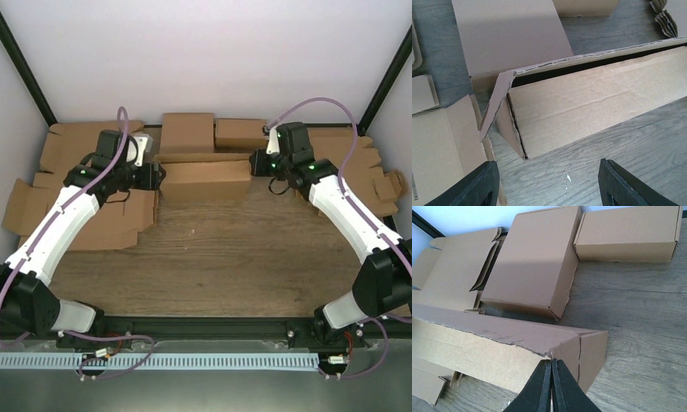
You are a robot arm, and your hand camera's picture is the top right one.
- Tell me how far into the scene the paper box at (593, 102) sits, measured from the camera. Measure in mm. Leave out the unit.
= 166
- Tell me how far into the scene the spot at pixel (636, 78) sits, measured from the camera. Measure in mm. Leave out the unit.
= 186
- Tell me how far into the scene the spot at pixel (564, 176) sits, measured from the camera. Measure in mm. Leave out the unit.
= 324
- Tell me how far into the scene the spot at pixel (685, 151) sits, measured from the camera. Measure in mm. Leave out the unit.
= 415
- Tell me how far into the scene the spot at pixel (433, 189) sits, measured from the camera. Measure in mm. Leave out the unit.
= 262
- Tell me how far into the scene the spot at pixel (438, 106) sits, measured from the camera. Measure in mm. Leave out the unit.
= 302
